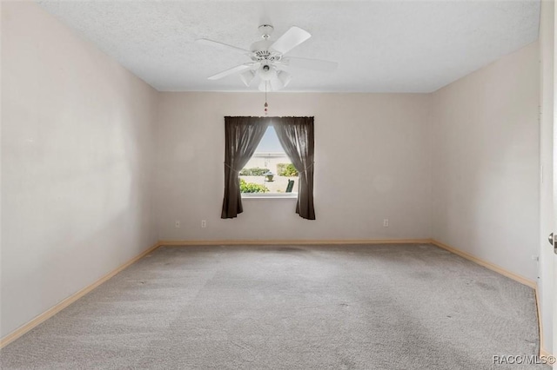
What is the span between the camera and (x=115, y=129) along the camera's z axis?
3705 millimetres

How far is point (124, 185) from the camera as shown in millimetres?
3971

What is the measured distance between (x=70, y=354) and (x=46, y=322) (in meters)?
0.65

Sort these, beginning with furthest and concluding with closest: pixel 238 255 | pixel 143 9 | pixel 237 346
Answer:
pixel 238 255
pixel 143 9
pixel 237 346

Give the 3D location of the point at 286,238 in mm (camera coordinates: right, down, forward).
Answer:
(135, 871, 5133)

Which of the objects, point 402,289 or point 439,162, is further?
point 439,162

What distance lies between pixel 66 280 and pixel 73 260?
0.18m

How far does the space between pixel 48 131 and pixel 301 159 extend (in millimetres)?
3329

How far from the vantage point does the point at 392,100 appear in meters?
5.12

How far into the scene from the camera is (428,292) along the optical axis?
305 cm

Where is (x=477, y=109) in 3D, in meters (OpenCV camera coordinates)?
(2.53, -0.97, 4.01)

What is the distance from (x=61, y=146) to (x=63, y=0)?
1.14 m

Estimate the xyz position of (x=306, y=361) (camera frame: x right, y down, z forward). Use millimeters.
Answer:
(173, 1084, 1930)

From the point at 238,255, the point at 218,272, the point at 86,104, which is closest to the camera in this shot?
the point at 86,104

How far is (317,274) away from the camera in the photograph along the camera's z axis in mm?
3590

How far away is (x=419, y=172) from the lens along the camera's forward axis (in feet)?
16.9

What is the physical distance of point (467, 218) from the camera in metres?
4.23

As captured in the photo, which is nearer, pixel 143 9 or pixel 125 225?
pixel 143 9

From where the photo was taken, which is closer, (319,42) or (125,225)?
(319,42)

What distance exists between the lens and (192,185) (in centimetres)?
505

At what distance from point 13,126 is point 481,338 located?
3.59 meters

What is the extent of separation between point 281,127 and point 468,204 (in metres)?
2.87

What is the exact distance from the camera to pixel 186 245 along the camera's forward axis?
502cm
